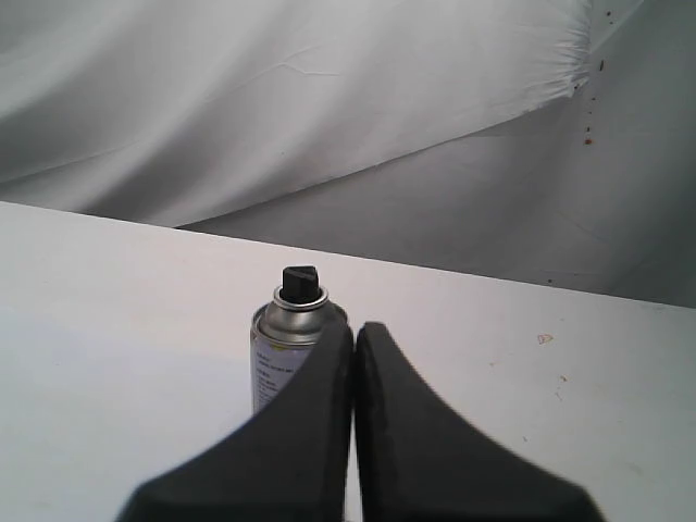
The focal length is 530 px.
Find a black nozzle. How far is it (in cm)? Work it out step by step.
Location: (300, 280)
Endpoints: (300, 266), (300, 303)
Apparent size = 303 - 266 = 37 px
Physical size ≈ 2.2 cm
Depth = focal length × physical size / apparent size = 530 × 2.2 / 37 = 31.5 cm
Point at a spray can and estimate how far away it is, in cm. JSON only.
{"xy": [286, 325], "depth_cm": 28.7}
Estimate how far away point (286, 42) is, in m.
0.934
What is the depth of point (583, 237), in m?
0.923
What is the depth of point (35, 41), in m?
1.062
